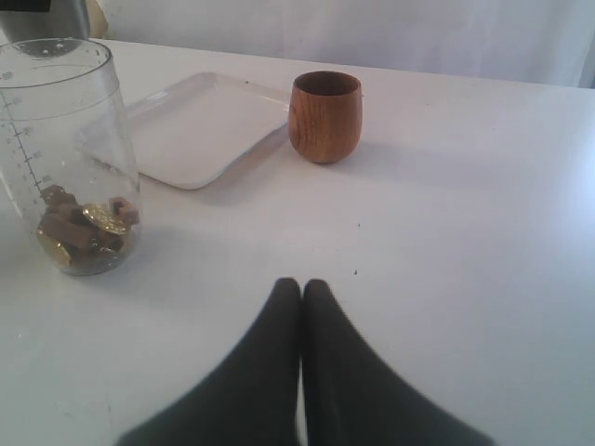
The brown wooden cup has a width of 2.9in.
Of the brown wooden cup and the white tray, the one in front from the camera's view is the brown wooden cup.
